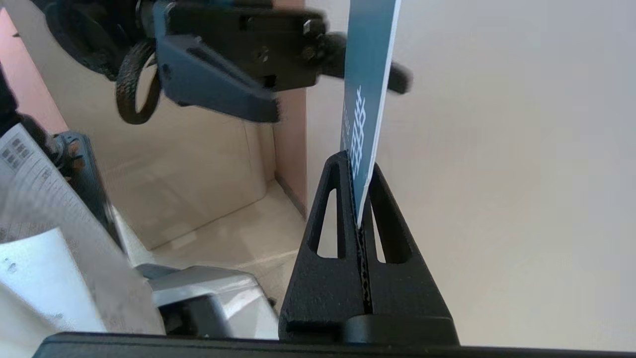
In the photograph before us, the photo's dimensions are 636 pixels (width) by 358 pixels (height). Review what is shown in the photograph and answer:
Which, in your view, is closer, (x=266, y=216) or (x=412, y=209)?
(x=412, y=209)

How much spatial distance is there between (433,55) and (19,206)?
0.407 m

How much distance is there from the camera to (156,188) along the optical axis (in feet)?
2.756

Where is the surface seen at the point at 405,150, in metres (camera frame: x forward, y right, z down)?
(0.430, 0.114, -0.040)

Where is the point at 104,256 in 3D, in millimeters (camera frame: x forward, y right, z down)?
(364, -249, 88)

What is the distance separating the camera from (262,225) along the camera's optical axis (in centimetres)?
102.6

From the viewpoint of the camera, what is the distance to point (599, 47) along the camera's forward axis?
8.68 inches

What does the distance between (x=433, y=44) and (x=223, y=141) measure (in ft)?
2.266

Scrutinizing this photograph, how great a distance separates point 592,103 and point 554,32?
60 millimetres

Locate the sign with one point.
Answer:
(370, 74)

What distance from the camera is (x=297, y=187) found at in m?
1.006

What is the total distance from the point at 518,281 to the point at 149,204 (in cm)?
84.3

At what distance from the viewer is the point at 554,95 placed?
0.255 metres

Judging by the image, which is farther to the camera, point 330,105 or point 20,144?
point 330,105

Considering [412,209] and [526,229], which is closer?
[526,229]

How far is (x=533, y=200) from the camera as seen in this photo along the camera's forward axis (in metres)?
0.309

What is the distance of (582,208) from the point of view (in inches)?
10.78

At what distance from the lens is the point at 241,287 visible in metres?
0.694
